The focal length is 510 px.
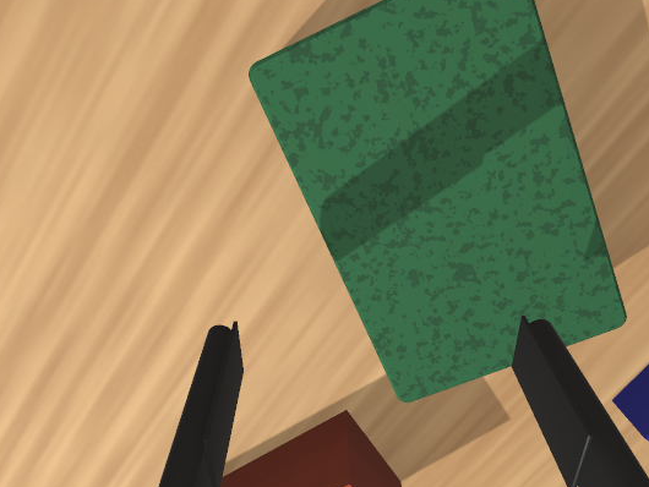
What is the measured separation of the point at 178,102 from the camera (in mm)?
148

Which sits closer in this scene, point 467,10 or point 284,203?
point 467,10

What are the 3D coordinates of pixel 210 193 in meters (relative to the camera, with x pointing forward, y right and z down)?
(0.156, -0.035, -0.015)

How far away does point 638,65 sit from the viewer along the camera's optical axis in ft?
0.471

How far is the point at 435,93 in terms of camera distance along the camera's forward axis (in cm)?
12.1

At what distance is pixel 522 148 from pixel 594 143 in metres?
0.040

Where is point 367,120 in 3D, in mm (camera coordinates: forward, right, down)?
(124, 10, -30)

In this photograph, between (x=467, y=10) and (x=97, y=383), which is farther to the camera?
(x=97, y=383)

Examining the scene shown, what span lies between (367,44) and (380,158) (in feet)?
0.086

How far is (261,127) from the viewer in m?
0.150

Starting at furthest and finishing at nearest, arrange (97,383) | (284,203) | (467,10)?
(97,383) > (284,203) > (467,10)

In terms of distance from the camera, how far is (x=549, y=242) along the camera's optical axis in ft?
0.434

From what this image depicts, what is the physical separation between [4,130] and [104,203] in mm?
35

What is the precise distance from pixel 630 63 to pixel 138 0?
0.447 ft

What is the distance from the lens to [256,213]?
158mm

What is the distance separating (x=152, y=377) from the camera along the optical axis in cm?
17.7

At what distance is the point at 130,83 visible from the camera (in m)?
0.147
